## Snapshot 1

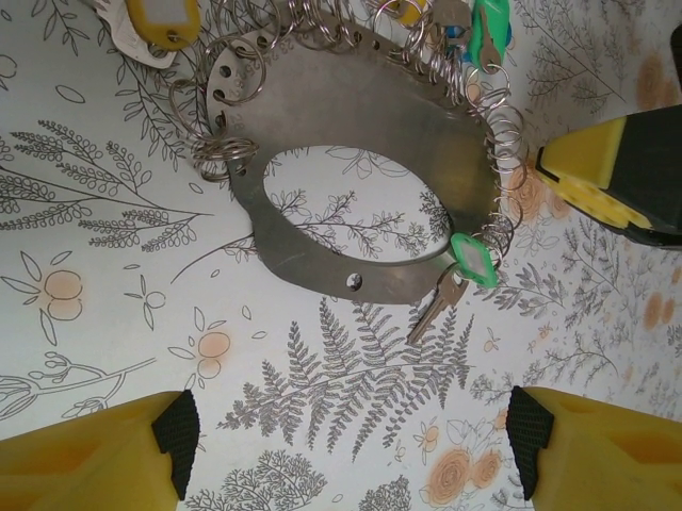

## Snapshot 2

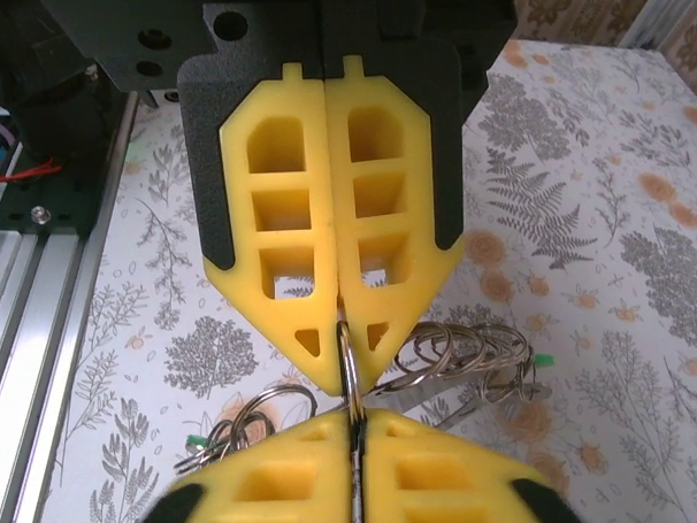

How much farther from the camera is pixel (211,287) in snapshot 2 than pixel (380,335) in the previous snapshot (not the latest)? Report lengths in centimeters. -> 12.8 cm
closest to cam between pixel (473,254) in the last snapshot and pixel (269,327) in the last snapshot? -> Pixel (269,327) in the last snapshot
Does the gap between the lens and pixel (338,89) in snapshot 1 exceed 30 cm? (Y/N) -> N
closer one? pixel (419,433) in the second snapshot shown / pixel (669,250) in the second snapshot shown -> Pixel (419,433) in the second snapshot shown
